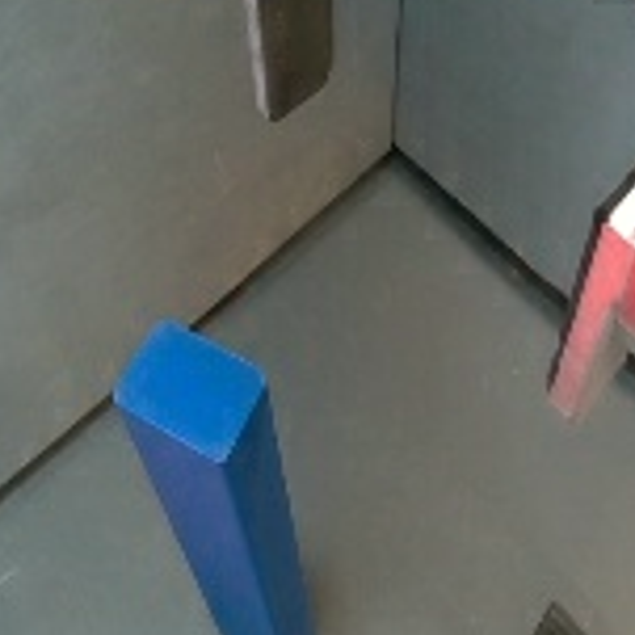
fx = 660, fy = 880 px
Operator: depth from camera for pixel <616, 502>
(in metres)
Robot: around 0.296 metres
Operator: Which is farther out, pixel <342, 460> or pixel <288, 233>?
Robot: pixel <288, 233>
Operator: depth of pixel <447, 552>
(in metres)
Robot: around 0.292 metres
